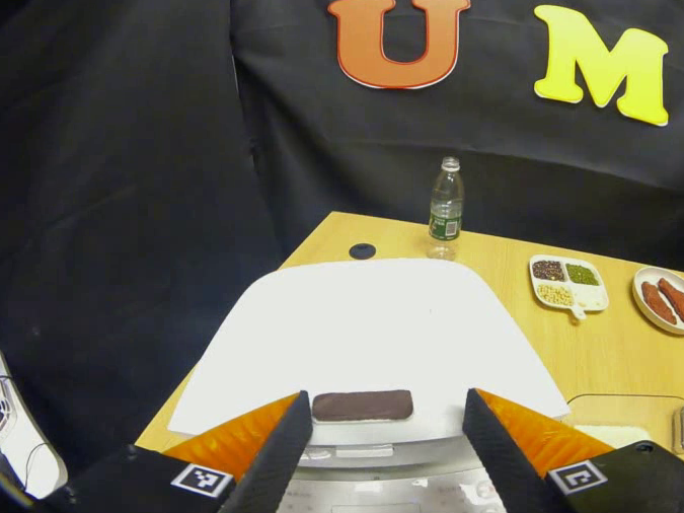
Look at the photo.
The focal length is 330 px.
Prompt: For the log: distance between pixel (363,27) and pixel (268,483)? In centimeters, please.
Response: 79.1 cm.

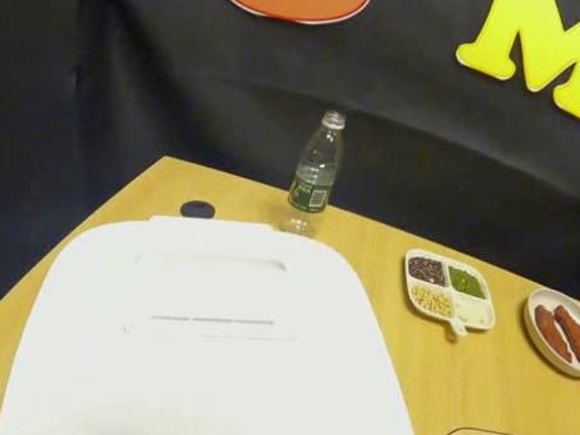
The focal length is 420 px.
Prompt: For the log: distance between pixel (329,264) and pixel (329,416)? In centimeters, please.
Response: 11.7 cm.

